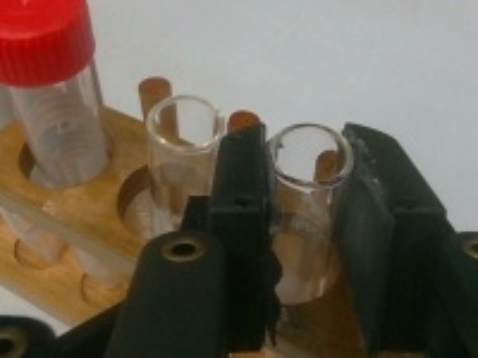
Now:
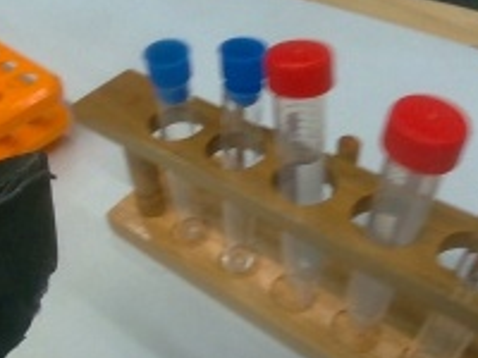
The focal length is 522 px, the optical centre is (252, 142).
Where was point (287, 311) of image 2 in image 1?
[31, 267]
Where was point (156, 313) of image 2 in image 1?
out of view
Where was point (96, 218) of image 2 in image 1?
out of view
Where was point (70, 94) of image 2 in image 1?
out of view
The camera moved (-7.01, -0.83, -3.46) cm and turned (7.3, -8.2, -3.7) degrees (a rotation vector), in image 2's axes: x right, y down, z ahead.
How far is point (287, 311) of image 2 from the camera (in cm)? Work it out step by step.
Same point in image 1: (31, 267)
Lens distortion: small
With the camera's turn undone = (31, 267) rotated by (-7.3, 8.2, 3.7) degrees = (99, 319)
Parallax in x = 99 − 287 = -188 px
Pixels from centre = 99 − 252 = -153 px
Depth = (focal length × move right − pixels from centre × move ahead) / parallax = (522 × (-7.01) − (-153) × (-3.46)) / (-188) = (-3659.22 − 529.38) / (-188) = -4188.6 / (-188) = 22.3 cm
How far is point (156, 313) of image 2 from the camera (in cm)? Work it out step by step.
Same point in image 1: out of view, so can't triangulate
Depth ≈ 23.9 cm
